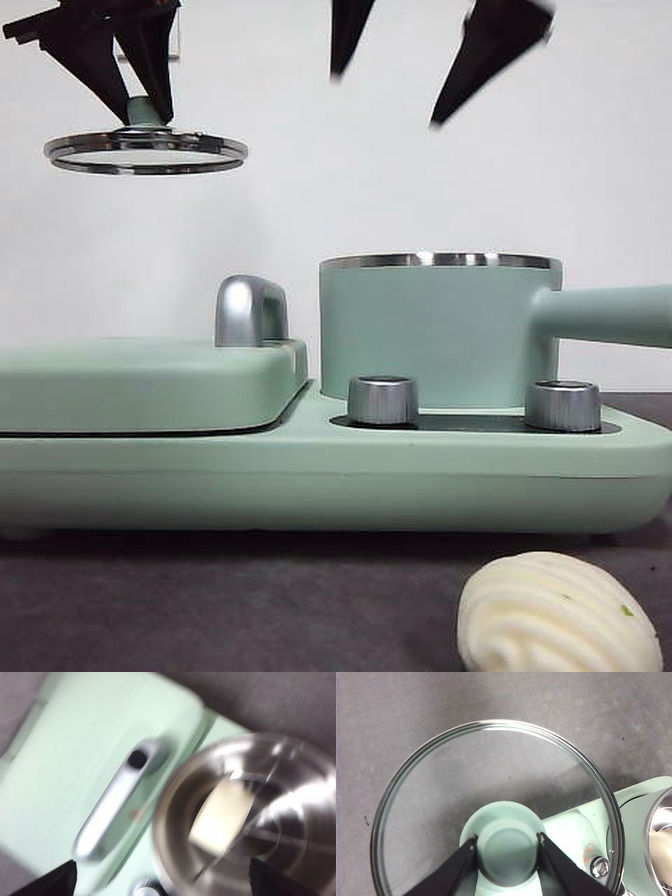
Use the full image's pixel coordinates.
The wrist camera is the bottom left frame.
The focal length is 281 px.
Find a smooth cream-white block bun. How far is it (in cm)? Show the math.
Location: (221, 815)
Edges: (203, 848), (241, 782)
Size in pixels = sqrt((241 - 203)^2 + (848 - 782)^2) = 76 px
Physical size: about 6.5 cm
Depth = focal length * physical size / size in pixels = 281 * 6.5 / 76 = 24.0 cm
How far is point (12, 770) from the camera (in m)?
0.305
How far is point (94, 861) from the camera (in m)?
0.282
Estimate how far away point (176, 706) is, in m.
0.270
